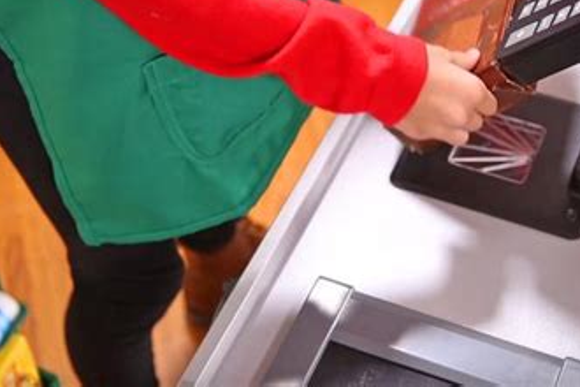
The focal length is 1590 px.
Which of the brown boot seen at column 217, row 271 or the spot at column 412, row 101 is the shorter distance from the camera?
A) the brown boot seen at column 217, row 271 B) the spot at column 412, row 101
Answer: B)
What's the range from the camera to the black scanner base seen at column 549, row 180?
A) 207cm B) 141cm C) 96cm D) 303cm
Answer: B)
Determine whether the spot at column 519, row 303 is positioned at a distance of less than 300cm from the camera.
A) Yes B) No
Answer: A)
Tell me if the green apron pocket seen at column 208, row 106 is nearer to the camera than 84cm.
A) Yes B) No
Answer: B)
